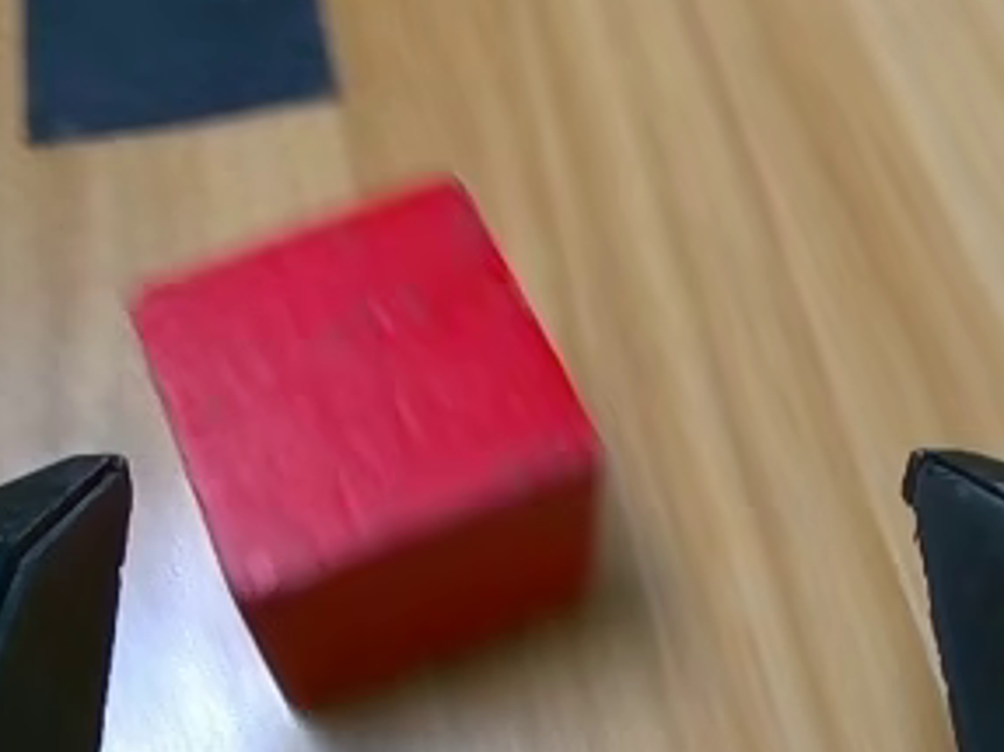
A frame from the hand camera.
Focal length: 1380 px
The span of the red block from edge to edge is 39 millimeters.
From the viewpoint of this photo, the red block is 142 millimeters away.
